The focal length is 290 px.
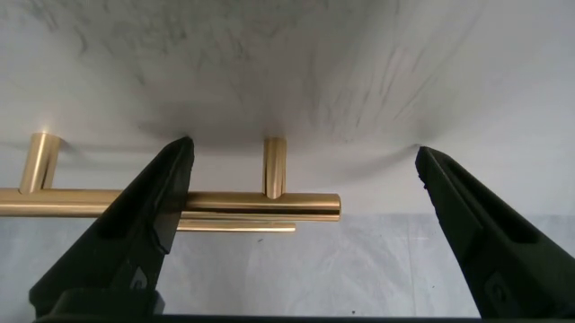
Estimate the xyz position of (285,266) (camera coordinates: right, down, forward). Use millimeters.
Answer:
(-2, 186, 517)

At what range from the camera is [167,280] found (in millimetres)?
489

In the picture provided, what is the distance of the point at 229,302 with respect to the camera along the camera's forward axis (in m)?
0.497

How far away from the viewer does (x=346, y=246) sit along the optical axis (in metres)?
0.534

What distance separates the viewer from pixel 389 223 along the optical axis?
54.8cm

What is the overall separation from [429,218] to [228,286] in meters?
0.390

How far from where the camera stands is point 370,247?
53.9cm

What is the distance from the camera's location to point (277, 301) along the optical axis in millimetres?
507

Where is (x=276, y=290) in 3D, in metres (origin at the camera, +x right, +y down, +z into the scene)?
(-0.017, 0.225, 0.509)

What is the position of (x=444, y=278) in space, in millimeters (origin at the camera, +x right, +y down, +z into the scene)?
(295, 221, 546)

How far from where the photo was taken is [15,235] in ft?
1.595

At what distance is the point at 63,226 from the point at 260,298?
0.356 m

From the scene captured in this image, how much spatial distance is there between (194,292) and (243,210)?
436 millimetres

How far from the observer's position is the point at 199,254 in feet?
1.649

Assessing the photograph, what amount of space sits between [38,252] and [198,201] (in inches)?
20.83

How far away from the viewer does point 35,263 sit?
1.566 feet

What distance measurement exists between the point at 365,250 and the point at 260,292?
0.202 m
